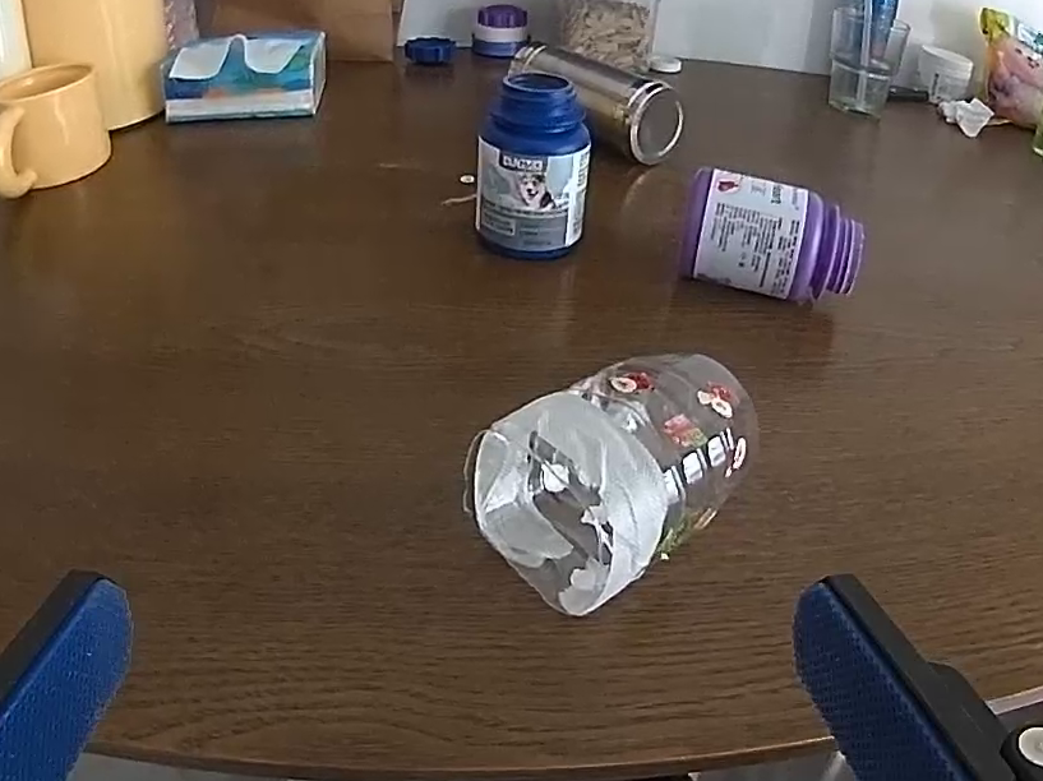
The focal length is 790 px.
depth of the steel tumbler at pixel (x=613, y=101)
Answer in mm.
551 mm
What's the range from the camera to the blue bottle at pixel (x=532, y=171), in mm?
414 mm
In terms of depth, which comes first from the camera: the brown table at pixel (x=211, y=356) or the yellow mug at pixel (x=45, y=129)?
the brown table
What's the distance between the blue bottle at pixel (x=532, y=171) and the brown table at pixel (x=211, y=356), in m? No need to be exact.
0.19 m
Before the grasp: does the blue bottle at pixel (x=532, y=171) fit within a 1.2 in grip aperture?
no
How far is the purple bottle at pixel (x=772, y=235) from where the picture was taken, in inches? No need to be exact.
15 in
